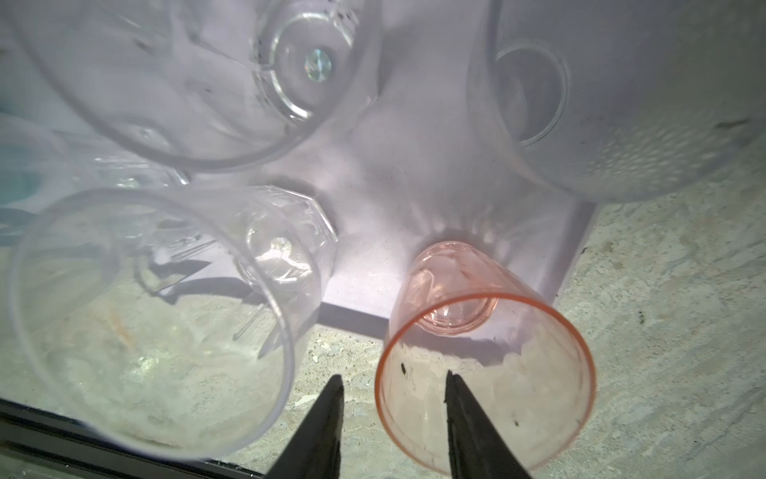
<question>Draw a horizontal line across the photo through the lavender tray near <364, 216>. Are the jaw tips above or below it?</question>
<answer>In the photo, the jaw tips are below the lavender tray near <364, 216>.</answer>
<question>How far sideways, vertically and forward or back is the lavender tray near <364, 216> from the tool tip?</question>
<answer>Travel 1.5 cm left, 2.6 cm up and 8.3 cm forward.</answer>
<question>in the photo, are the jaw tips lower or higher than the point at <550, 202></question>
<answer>The jaw tips are lower in the photo.</answer>
